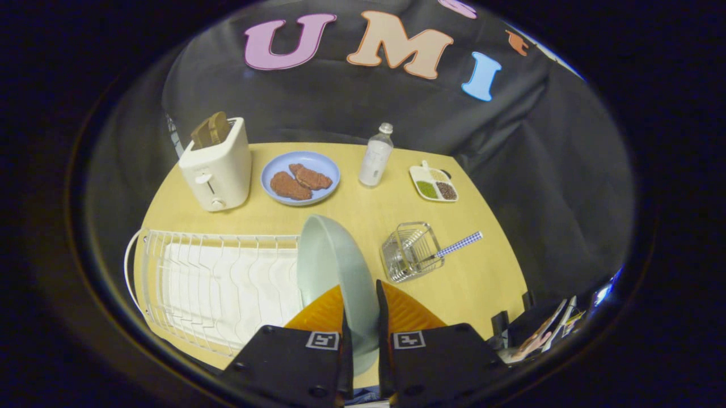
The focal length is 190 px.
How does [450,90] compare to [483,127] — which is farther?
[483,127]

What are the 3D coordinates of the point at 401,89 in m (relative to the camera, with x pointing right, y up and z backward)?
(0.143, 0.552, -0.567)

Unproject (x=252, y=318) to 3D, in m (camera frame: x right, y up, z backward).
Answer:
(-0.201, -0.220, -0.230)

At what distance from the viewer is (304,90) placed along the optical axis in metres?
0.514

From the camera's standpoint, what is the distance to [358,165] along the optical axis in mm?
603

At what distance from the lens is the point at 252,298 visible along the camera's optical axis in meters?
0.255

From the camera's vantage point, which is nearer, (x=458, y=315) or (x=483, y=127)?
(x=458, y=315)

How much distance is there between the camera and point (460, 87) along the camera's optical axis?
1.791ft

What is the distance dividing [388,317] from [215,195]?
408 millimetres

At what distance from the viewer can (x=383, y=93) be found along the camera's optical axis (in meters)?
0.582

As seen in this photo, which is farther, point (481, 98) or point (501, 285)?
point (481, 98)

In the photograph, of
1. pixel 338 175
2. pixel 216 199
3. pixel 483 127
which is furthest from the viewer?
pixel 483 127

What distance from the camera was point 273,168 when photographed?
486 mm

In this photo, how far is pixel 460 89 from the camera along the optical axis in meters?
0.556

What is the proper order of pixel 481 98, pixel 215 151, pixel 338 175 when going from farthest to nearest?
pixel 481 98
pixel 338 175
pixel 215 151

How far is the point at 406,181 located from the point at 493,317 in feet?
1.814

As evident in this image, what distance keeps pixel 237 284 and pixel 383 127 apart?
49.8 centimetres

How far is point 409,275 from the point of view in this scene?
11.81 inches

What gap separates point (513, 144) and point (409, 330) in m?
1.191

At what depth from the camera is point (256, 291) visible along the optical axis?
0.268 meters

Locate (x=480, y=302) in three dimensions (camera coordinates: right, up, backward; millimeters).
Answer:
(288, -263, -344)

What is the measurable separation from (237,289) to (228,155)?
0.949ft

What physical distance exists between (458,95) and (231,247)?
1.002 metres
